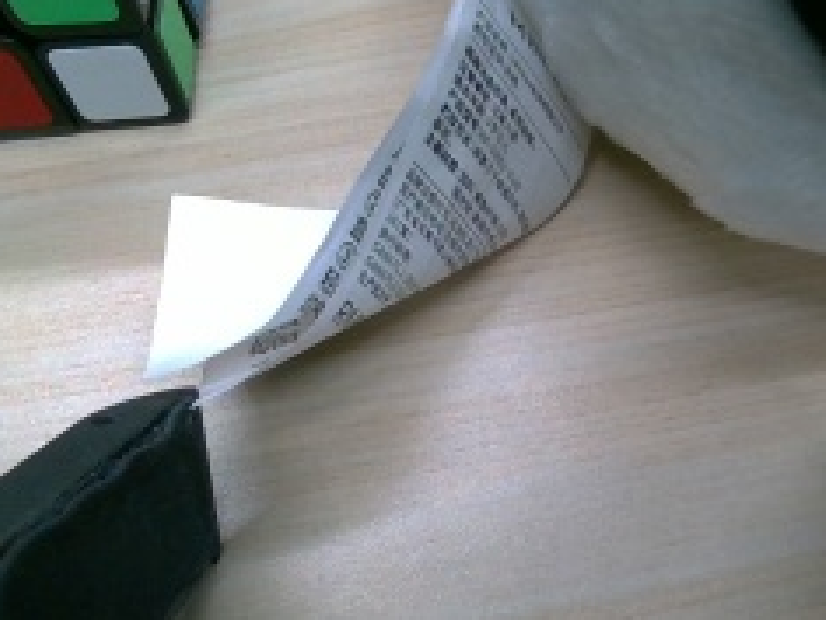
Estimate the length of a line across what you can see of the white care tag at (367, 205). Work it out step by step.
True size ~ 6.8 cm
Endpoints: (161, 373), (542, 64)
Apparent size = sqrt((542 - 161)**2 + (373 - 64)**2) = 491 px
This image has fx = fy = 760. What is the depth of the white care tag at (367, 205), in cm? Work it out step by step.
Depth = focal length * true size / apparent size = 760 * 6.8 / 491 = 10.5 cm
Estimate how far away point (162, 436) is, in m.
0.074
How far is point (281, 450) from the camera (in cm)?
10.2
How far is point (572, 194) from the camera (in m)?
0.122
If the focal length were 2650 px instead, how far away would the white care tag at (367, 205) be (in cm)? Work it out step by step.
Depth = focal length * true size / apparent size = 2650 * 6.8 / 491 = 36.7 cm
